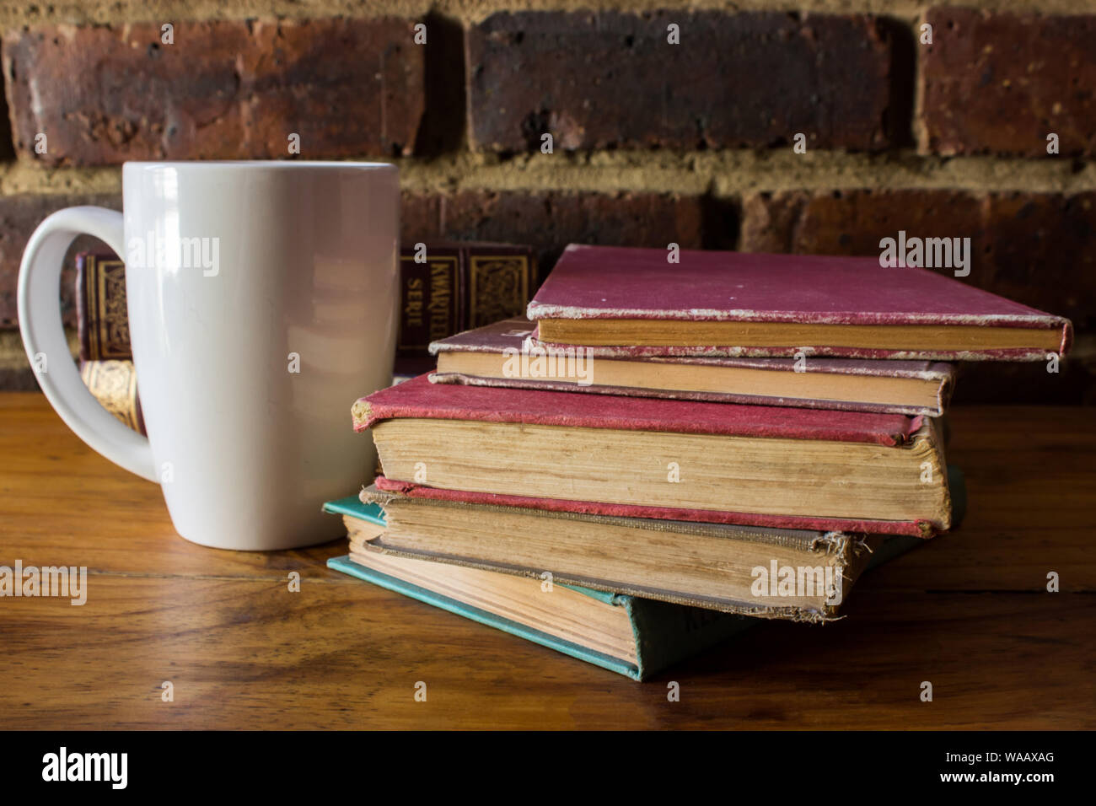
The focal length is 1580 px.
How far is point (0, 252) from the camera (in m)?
0.80
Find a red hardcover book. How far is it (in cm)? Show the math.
Position in the image: (658, 459)
Opposite edges: (357, 429), (943, 481)
Size in the image = √((943 - 357)² + (481 - 429)²) = 588 px
Physical size ≈ 17.7 cm
Depth = focal length · physical size / size in the image = 1580 · 17.7 / 588 = 47.6 cm
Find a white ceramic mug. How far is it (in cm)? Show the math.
Position in the image: (236, 335)
Opposite edges: (236, 164), (236, 546)
Size in the image = 546 - 164 = 382 px
Physical size ≈ 13.0 cm
Depth = focal length · physical size / size in the image = 1580 · 13.0 / 382 = 53.8 cm
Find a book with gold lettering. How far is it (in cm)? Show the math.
Position in the image: (424, 312)
Opposite edges: (79, 341), (533, 282)
Size in the image = √((533 - 79)² + (341 - 282)²) = 458 px
Physical size ≈ 20.0 cm
Depth = focal length · physical size / size in the image = 1580 · 20.0 / 458 = 69.0 cm
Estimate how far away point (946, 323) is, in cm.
47.8
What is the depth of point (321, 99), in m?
0.76
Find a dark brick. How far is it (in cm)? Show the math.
Position in the image: (678, 80)
Opposite edges: (470, 80), (888, 80)
Size in the image = 888 - 470 = 418 px
Physical size ≈ 19.9 cm
Depth = focal length · physical size / size in the image = 1580 · 19.9 / 418 = 75.2 cm
